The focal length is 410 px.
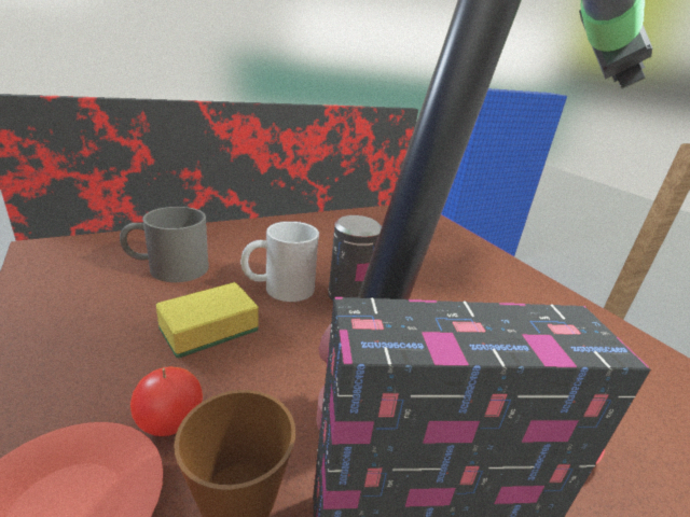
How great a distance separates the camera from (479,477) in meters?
0.257

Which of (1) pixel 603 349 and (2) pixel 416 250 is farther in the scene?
(2) pixel 416 250

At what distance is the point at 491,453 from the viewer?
9.71 inches

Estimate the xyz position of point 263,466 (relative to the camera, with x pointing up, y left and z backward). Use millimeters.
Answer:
(-181, 71, -359)

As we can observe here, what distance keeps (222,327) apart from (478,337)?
1.135ft

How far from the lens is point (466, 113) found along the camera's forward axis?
29.8 centimetres

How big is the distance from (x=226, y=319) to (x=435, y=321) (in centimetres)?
32.0

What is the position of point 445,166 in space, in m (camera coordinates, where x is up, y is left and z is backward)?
(0.069, -0.075, -0.309)

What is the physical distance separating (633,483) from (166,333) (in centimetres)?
50.9

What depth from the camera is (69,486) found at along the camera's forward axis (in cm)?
33.2

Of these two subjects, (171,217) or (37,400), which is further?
(171,217)

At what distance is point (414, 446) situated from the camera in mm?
237

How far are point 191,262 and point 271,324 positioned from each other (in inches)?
6.52

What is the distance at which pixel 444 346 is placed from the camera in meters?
0.223

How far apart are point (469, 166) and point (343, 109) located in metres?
1.202

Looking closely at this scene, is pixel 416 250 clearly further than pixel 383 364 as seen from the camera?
Yes

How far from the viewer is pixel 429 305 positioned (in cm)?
25.8

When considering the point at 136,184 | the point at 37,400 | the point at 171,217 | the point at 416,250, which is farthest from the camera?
the point at 136,184

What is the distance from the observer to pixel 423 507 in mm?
267

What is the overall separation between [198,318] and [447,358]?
0.351 m

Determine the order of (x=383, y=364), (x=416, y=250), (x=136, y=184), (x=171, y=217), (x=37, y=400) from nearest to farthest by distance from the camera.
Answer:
(x=383, y=364)
(x=416, y=250)
(x=37, y=400)
(x=171, y=217)
(x=136, y=184)

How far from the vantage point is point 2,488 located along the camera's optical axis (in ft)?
1.046

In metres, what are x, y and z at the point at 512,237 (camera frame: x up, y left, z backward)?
(0.122, -0.970, -2.389)
